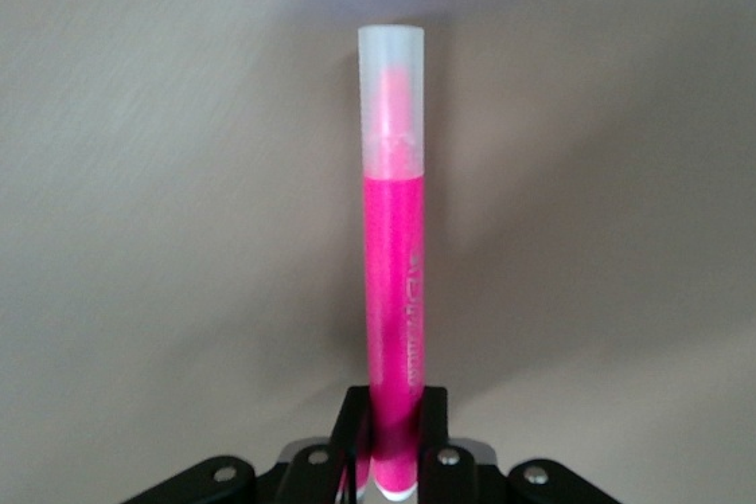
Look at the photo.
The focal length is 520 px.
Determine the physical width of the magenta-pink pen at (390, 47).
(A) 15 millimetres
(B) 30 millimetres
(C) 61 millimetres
A
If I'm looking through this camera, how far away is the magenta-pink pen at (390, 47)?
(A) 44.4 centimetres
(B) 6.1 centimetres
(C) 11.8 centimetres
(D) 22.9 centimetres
C
